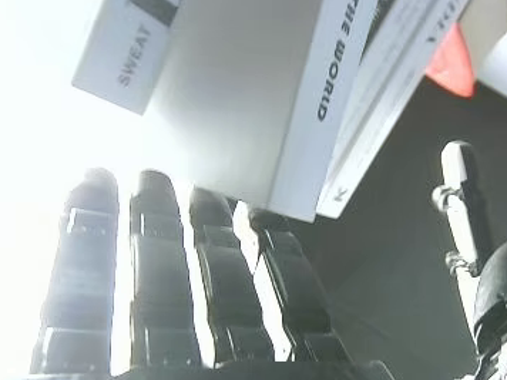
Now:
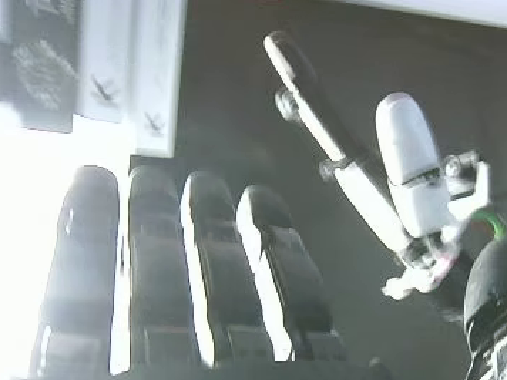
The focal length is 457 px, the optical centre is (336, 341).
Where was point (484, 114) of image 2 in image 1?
out of view
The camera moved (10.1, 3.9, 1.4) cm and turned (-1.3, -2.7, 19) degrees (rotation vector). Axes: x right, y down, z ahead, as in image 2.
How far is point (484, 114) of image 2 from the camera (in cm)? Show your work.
In image 1: out of view, so can't triangulate
Depth by eye: about 82.7 cm
